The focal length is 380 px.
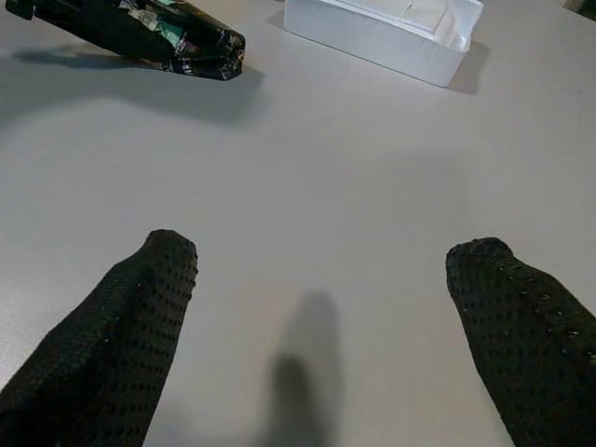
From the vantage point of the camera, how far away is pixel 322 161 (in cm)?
21.6

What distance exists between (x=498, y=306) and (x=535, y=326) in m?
0.011

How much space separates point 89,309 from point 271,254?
10.7 centimetres

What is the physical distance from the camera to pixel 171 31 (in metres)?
0.238

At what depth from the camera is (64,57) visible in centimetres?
24.7

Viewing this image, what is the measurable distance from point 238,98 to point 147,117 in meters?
0.059

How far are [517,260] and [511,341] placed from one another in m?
0.018

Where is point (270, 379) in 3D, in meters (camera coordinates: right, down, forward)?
(-0.010, 0.058, 0.135)

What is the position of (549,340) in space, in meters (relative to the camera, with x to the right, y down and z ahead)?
(0.042, 0.020, 0.062)

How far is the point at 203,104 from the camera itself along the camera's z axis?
0.773ft

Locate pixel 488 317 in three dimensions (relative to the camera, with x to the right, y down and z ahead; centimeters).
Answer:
(4.1, 2.1, 8.0)

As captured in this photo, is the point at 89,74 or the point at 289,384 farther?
the point at 89,74

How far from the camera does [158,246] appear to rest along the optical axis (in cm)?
8.5

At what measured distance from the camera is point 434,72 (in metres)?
0.290

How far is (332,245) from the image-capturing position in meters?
0.177

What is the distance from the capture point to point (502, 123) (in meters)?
0.274

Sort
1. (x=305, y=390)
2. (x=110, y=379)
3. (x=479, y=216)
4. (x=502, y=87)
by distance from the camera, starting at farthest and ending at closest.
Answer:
(x=502, y=87)
(x=479, y=216)
(x=305, y=390)
(x=110, y=379)

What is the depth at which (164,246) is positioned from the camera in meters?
0.085

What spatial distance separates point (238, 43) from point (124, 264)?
0.213 metres

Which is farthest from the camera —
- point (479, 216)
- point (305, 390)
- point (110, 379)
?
point (479, 216)

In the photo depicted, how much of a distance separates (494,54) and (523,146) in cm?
14.3

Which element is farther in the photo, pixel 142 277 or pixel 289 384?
pixel 289 384

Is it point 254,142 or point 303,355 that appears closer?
point 303,355
